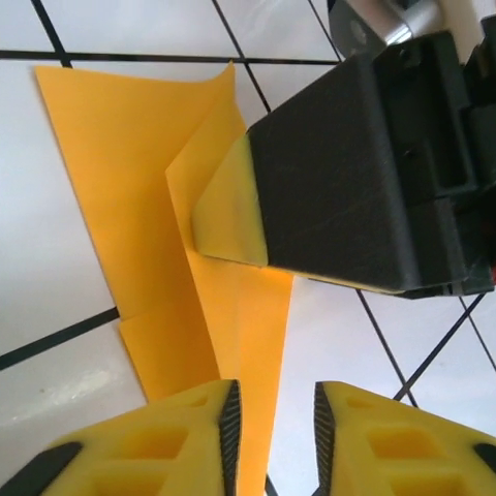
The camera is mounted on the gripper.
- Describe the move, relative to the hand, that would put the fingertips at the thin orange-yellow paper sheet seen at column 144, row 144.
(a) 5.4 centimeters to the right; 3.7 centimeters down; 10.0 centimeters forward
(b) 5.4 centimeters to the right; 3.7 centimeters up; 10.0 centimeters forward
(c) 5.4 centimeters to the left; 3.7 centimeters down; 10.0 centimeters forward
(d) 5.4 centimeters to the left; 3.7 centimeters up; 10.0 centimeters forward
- d
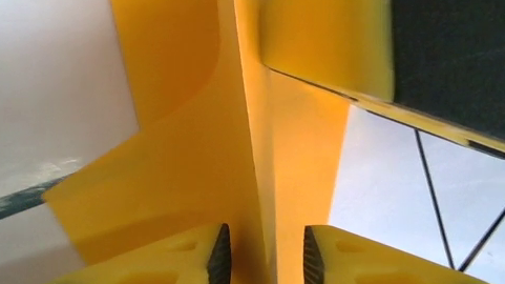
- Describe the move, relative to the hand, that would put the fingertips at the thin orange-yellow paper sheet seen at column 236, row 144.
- 0.8 centimeters to the left; 1.2 centimeters up; 2.1 centimeters forward
